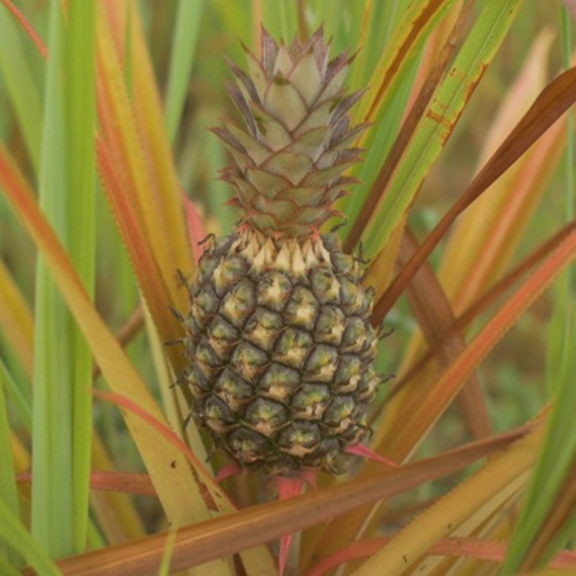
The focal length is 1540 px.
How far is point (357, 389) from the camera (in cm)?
88.8
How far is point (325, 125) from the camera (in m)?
0.842
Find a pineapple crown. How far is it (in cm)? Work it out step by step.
Pixel: (290, 136)
Endpoints: (284, 236), (298, 39)
Apparent span = √((298 - 284)² + (236 - 39)²) = 197 px
Actual span ≈ 10.9 cm
Depth = focal length · actual span / apparent span = 1540 · 10.9 / 197 = 85.2 cm
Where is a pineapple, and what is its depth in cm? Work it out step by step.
Pixel: (284, 277)
Endpoints: (277, 472), (296, 40)
Apparent span = √((296 - 277)² + (472 - 40)²) = 432 px
Actual span ≈ 24.3 cm
Depth = focal length · actual span / apparent span = 1540 · 24.3 / 432 = 86.6 cm
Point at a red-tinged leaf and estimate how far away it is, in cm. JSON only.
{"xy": [511, 156], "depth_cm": 87.2}
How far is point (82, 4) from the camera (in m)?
0.732
